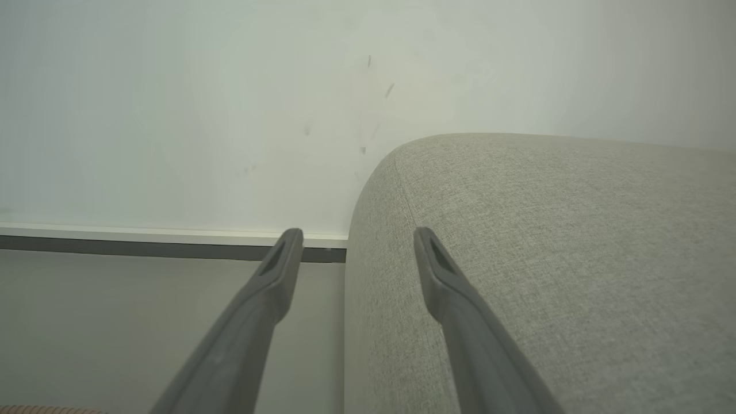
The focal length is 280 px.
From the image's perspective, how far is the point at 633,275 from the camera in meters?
0.118

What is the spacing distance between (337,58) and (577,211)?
34.6cm

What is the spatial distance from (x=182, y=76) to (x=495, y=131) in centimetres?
46.4

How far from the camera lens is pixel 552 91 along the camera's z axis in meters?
0.400

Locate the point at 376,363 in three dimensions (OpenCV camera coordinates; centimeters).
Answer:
(0.5, 7.5, 15.5)

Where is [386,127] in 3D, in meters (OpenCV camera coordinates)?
(0.028, -0.155, 0.426)

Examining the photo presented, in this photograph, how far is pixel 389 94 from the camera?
399 millimetres

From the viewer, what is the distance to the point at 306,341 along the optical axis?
44.6 centimetres

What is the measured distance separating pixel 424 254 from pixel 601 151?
24.6cm

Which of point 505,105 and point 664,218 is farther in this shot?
point 505,105

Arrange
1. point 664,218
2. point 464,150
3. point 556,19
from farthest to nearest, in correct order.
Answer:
point 556,19
point 464,150
point 664,218

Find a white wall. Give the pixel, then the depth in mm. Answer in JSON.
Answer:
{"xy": [172, 114], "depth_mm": 404}

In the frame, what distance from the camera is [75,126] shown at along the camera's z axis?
407mm

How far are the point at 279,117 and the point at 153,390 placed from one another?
42.2 cm

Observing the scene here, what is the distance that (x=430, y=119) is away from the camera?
0.421m

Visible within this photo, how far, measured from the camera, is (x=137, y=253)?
542 mm

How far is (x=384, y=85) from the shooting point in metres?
0.392

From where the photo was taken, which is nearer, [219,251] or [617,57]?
[617,57]
